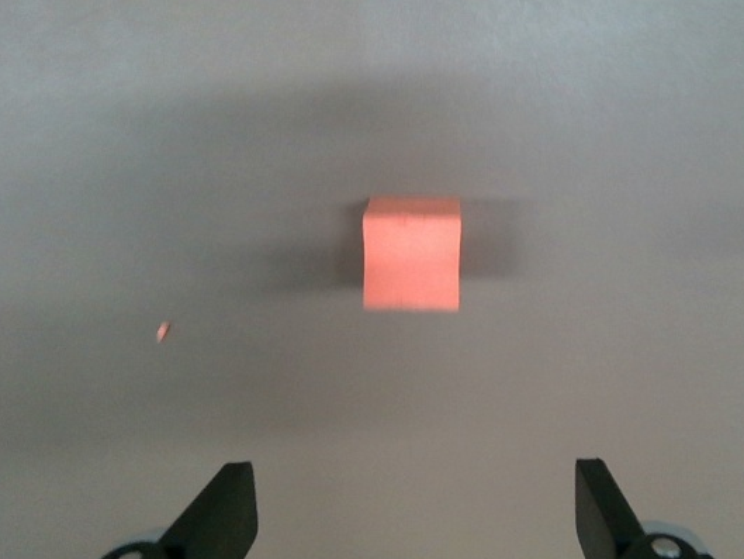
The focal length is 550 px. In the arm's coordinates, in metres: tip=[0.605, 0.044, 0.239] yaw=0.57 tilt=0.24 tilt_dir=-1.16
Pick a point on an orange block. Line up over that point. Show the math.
Orange block: pixel (412, 234)
Going straight down, the gripper lands at: (442, 262)
Offset right in the picture ~ -0.018 m
Offset up in the picture ~ 0.018 m
Picture right, in the arm's axes = (cos(yaw), sin(yaw)) = (cos(0.57), sin(0.57)) = (0.842, 0.540)
Picture up, in the arm's axes = (-sin(yaw), cos(yaw)) = (-0.540, 0.842)
Move = offset right * picture right + offset up * picture up = -0.018 * (0.842, 0.540) + 0.018 * (-0.540, 0.842) = (-0.025, 0.005) m
New position = tip + move = (0.605, 0.044) + (-0.025, 0.005) = (0.580, 0.049) m
Length of the move = sqrt((-0.025)**2 + 0.005**2) = 0.025 m
Lined up already (within 0.02 m)? 0.025 >= 0.02, so no
